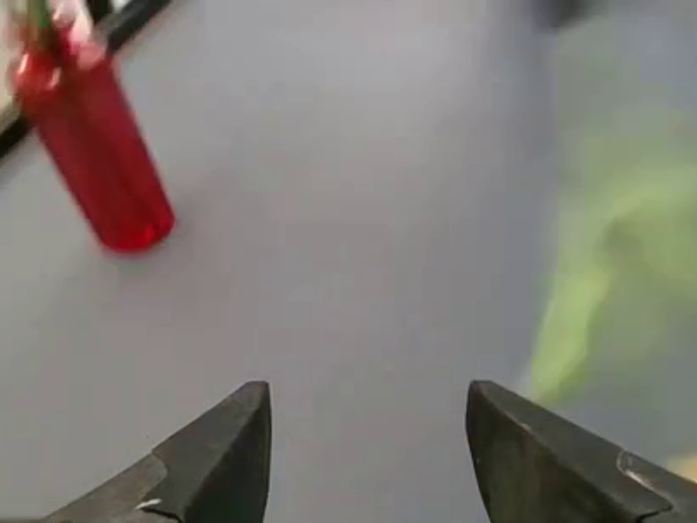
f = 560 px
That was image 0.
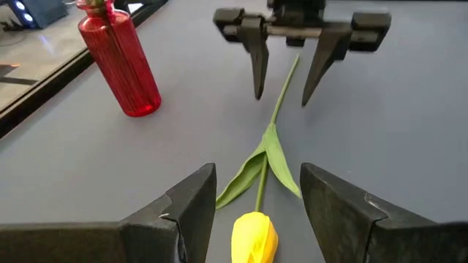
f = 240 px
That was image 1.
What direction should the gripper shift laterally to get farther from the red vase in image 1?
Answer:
Right
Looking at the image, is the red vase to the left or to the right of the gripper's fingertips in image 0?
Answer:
Left
